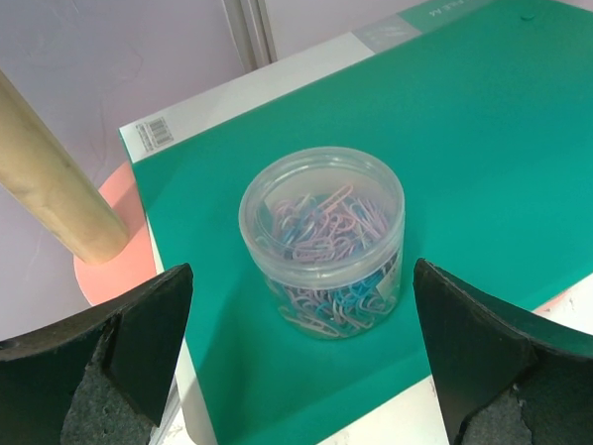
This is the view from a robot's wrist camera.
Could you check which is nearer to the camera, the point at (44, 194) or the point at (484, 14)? point at (44, 194)
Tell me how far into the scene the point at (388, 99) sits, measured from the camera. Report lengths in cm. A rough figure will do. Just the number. 25
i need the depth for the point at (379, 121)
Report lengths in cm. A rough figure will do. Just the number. 24
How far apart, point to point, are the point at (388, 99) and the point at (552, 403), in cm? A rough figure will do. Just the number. 21
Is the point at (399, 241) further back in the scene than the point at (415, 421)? nope
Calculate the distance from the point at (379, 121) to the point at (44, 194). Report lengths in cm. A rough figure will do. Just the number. 18
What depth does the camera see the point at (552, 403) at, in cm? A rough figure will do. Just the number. 6
